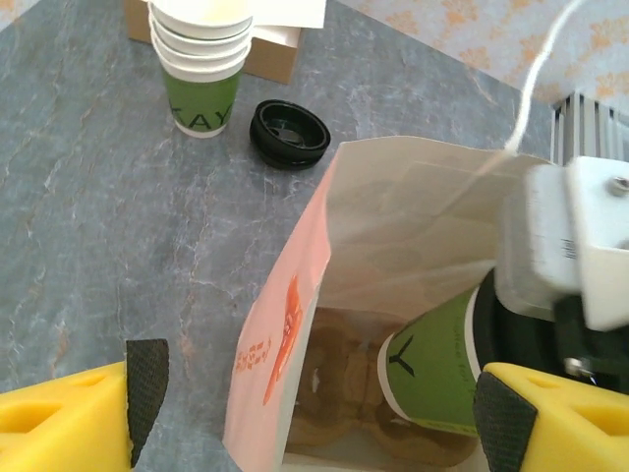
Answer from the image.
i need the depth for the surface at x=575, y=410 The estimated depth of the surface at x=575, y=410 from the camera is 7.0 cm.
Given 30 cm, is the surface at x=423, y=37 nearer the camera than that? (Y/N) N
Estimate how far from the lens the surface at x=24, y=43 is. From the lens, the surface at x=24, y=43 is about 43.2 cm away.
